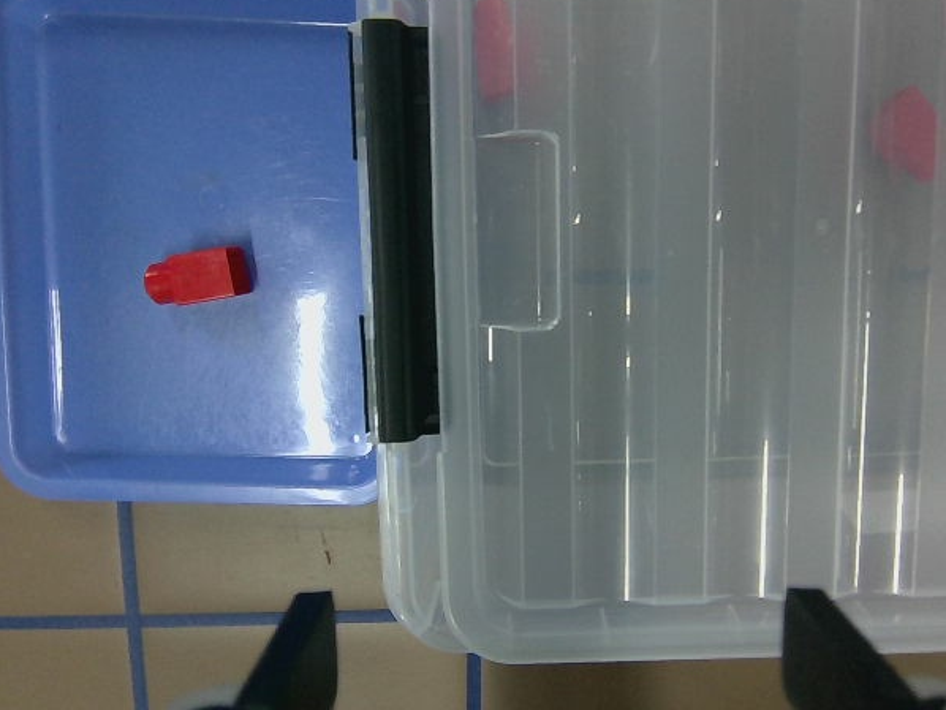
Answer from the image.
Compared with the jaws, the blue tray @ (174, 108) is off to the left.
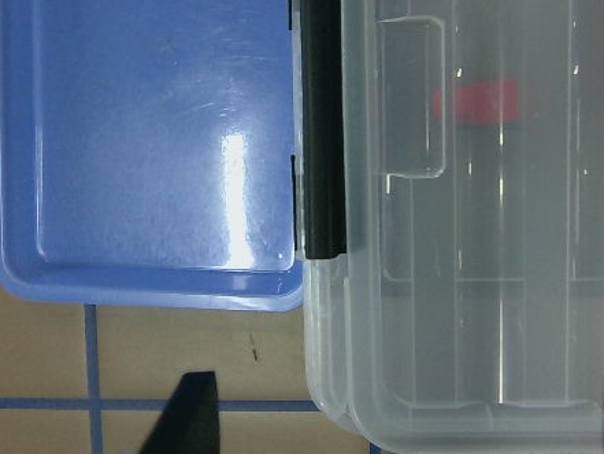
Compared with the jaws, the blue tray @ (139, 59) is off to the left.
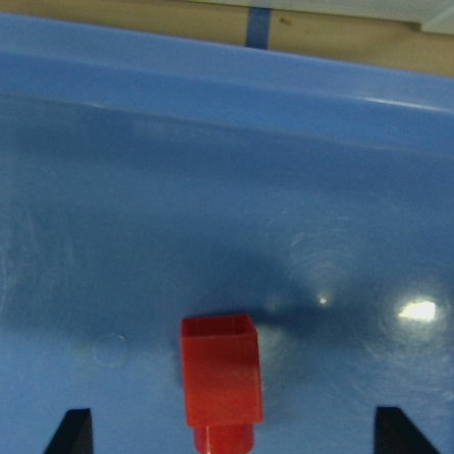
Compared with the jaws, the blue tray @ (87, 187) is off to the left.
